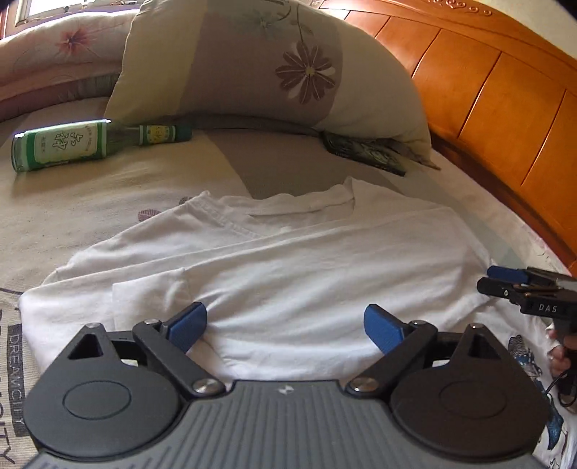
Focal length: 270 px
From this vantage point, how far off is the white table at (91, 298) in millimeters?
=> Can't see any white table.
What's the distance to the green bottle from the camera position in millimeters?
=> 228 mm.
How far away from the viewer does the pillow at (273, 64) sit in millimeters?
=> 325 mm.
At which pixel can you see the white T-shirt, and how far away, in millimeters?
=> (306, 267), 193 mm
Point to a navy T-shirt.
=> Can't see any navy T-shirt.
Under 200 mm from the camera, the spot at pixel (436, 353)?
=> Yes.
